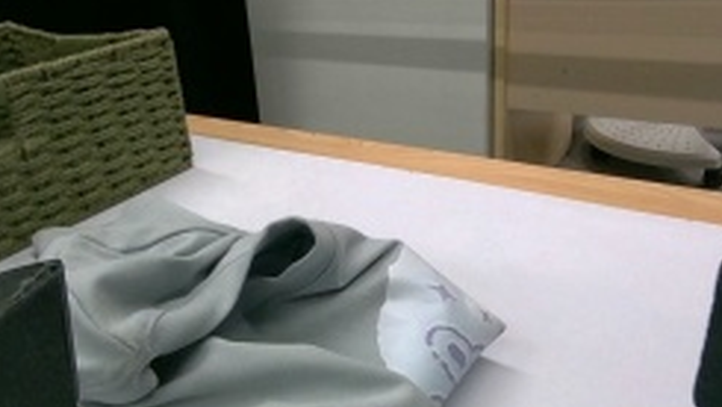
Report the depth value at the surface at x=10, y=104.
1.4 feet
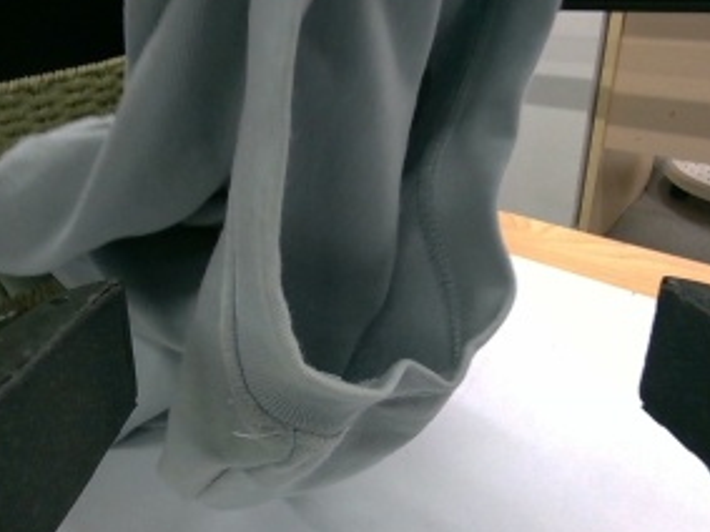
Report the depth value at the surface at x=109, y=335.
0.3 feet
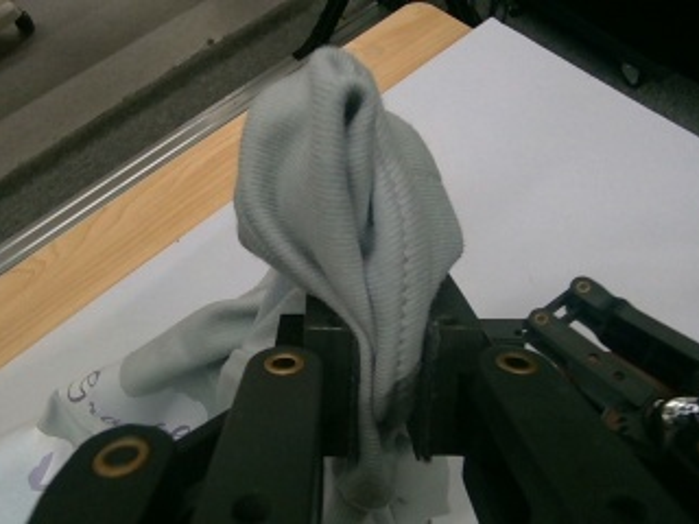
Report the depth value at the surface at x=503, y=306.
1.2 feet
